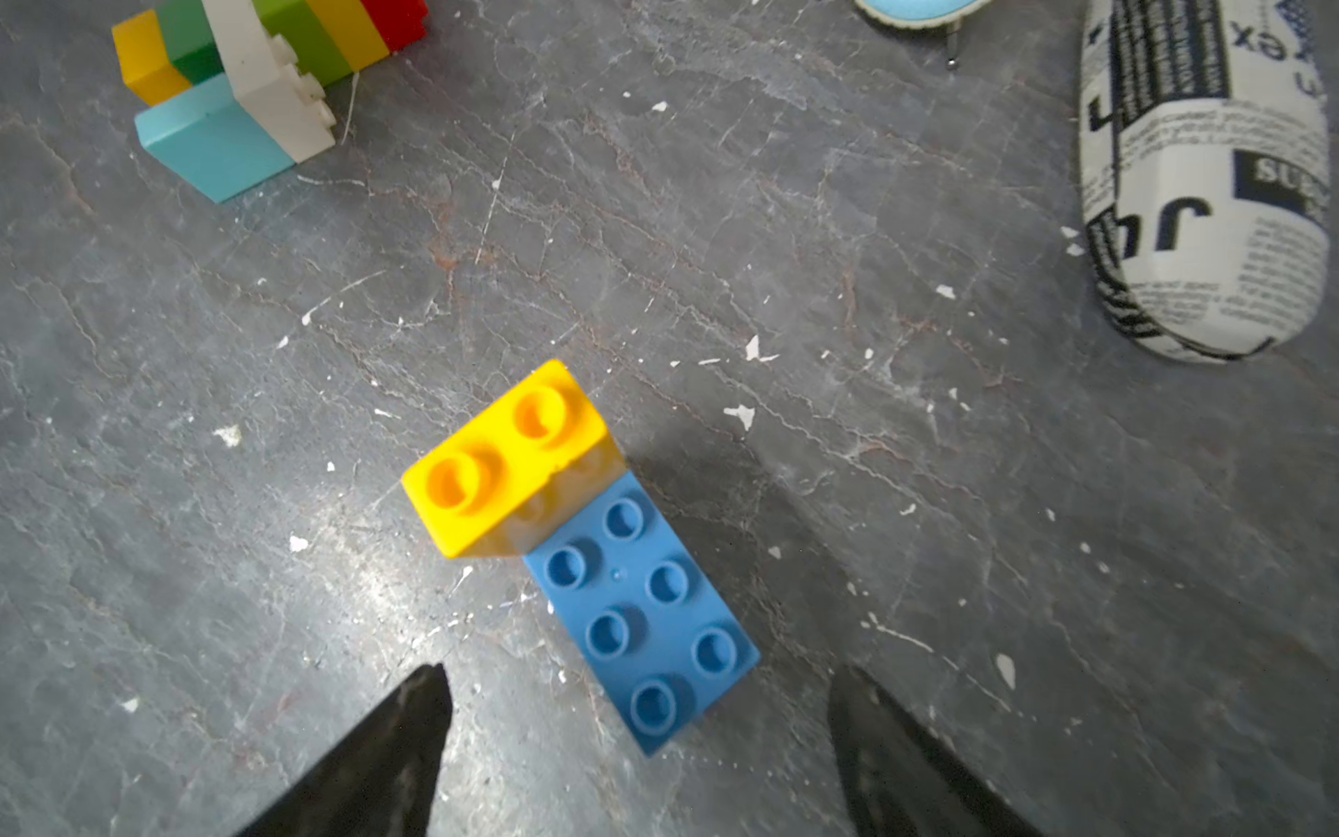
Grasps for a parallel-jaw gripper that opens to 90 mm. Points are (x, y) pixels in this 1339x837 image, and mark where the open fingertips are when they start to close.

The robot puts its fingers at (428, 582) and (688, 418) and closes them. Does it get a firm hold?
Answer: Yes

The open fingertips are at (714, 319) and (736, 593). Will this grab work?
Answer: No

